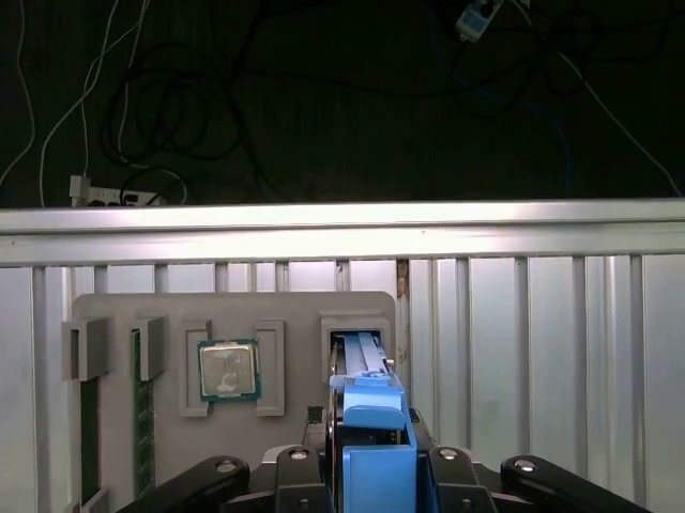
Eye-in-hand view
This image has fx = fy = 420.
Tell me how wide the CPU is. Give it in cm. roughly 3.6 cm
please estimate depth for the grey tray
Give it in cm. roughly 26.9 cm
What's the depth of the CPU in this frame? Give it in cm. roughly 25.8 cm
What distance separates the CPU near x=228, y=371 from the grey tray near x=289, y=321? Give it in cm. roughly 4.8 cm
